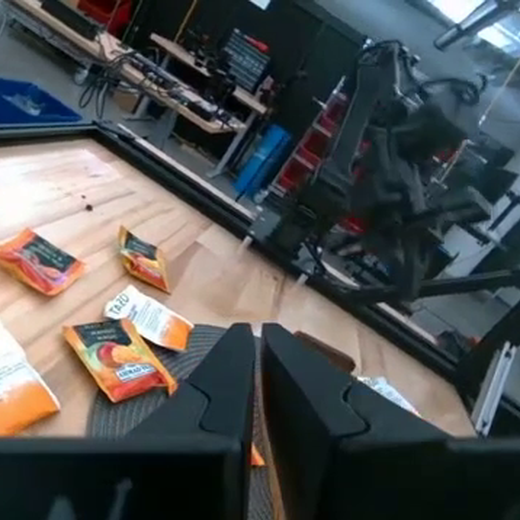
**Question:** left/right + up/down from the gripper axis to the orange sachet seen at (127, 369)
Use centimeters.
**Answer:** Left by 7.6 cm, then down by 13.4 cm

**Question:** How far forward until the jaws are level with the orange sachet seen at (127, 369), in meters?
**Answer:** 0.202 m

